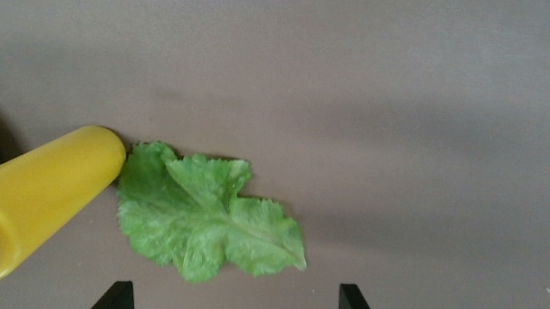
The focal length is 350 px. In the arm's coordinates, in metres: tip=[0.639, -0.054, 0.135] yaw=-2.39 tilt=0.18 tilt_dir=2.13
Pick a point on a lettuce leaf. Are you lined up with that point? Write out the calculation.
Lettuce leaf: at (184, 217)
Spot straight below the gripper: (252, 189)
Gap right in the picture: about -0.057 m
Gap up in the picture: about -0.021 m
Picture right, in the arm's axes = (cos(yaw), sin(yaw)) = (cos(-2.39), sin(-2.39)) = (-0.731, -0.683)
Picture up, in the arm's axes = (-sin(yaw), cos(yaw)) = (0.683, -0.731)
Move = gap right * picture right + gap up * picture up = -0.057 * (-0.731, -0.683) + (-0.021) * (0.683, -0.731) = (0.027, 0.054) m
New position = tip + move = (0.639, -0.054) + (0.027, 0.054) = (0.666, 0.000) m
Distance to move = sqrt(0.027^2 + 0.054^2) = 0.060 m
Lined up (within 0.02 m)? 0.060 >= 0.02, so no
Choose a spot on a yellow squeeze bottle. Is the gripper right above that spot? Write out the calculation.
Yellow squeeze bottle: at (23, 200)
Spot straight below the gripper: (252, 189)
Gap right in the picture: about -0.105 m
Gap up in the picture: about 0.040 m (measured parallel to the ground, though from here the point appears below the landing spot)
Picture right, in the arm's axes = (cos(yaw), sin(yaw)) = (cos(-2.39), sin(-2.39)) = (-0.731, -0.683)
Picture up, in the arm's axes = (-sin(yaw), cos(yaw)) = (0.683, -0.731)
Move = gap right * picture right + gap up * picture up = -0.105 * (-0.731, -0.683) + 0.040 * (0.683, -0.731) = (0.104, 0.042) m
New position = tip + move = (0.639, -0.054) + (0.104, 0.042) = (0.743, -0.012) m
Distance to move = sqrt(0.104^2 + 0.042^2) = 0.112 m
Lined up (within 0.02 m)? 0.112 >= 0.02, so no
